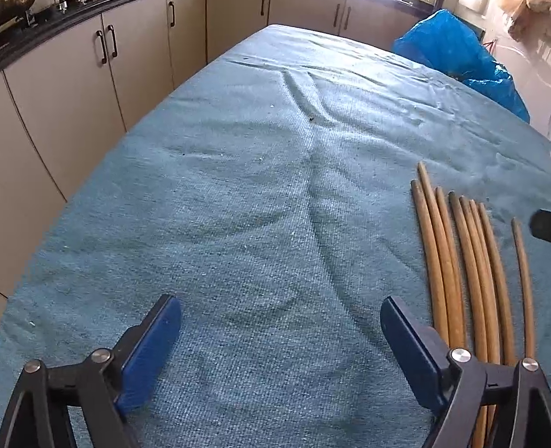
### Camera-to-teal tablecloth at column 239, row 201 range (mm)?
158

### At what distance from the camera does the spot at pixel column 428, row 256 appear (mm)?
146

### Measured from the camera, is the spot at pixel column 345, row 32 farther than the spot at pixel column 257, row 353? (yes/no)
yes

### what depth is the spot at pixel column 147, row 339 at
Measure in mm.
80

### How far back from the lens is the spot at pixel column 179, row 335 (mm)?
107

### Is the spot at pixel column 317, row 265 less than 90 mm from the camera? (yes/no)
no

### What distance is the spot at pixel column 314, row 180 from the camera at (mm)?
174

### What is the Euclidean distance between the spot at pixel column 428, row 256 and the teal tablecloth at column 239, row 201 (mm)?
119

